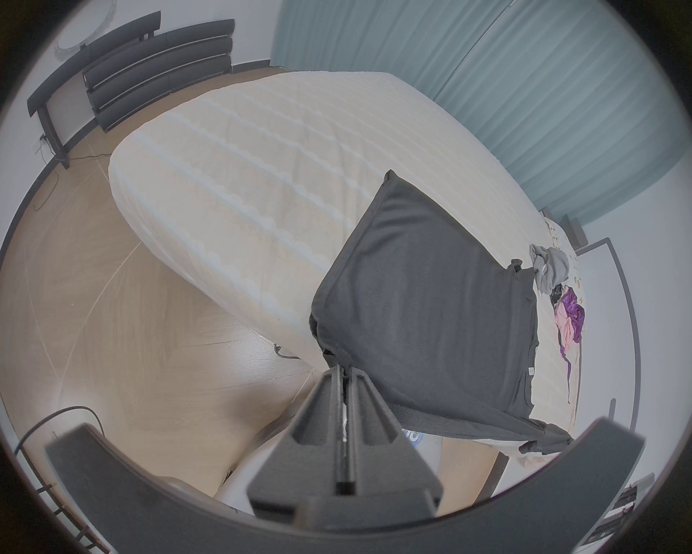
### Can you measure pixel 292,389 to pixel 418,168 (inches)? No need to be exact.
29 inches

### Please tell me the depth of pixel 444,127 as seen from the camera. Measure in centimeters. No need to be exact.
63 centimeters

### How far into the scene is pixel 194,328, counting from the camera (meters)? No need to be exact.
0.49 meters

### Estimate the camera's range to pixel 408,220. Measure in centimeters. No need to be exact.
31 centimeters

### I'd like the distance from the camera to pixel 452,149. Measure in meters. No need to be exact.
0.54 meters

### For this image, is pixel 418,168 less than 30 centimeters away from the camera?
no

